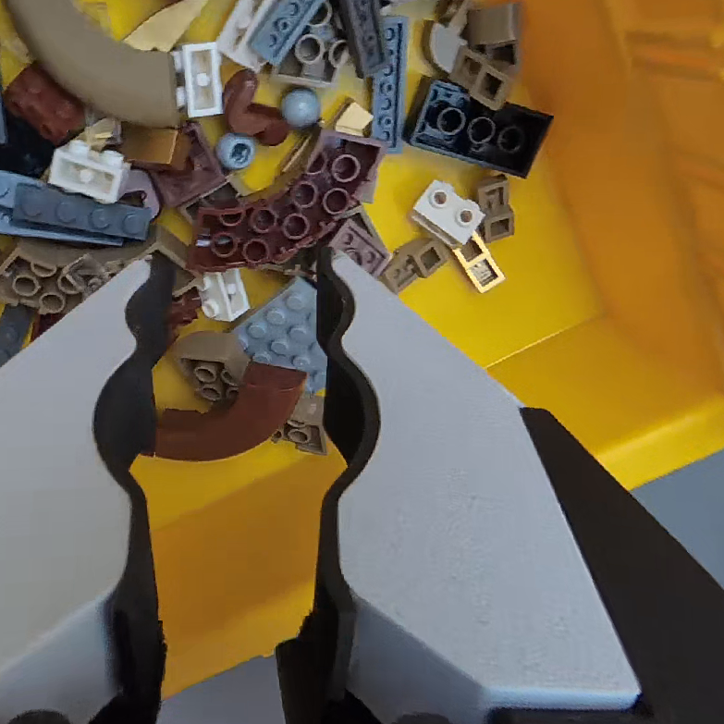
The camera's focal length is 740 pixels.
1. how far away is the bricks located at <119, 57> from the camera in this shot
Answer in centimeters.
around 15.3 centimeters
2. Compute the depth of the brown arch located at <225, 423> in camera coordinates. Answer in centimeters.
around 20.1 centimeters
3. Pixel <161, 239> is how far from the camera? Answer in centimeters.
around 17.8 centimeters
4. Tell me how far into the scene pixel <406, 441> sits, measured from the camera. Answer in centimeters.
around 9.2 centimeters
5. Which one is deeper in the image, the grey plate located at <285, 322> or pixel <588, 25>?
the grey plate located at <285, 322>
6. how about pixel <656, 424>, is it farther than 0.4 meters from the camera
no
